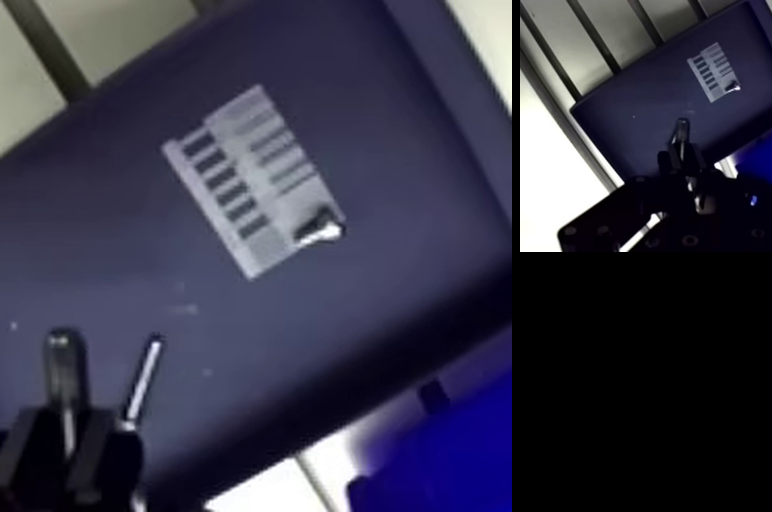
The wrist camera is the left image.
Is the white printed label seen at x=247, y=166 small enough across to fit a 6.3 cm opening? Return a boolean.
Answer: true
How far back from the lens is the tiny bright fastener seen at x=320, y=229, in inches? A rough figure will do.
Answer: 9 in
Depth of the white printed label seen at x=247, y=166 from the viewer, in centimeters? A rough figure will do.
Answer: 24 cm
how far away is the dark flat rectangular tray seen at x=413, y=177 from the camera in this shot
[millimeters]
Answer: 237 mm
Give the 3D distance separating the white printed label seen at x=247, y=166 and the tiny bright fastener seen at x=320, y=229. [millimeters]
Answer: 29 mm
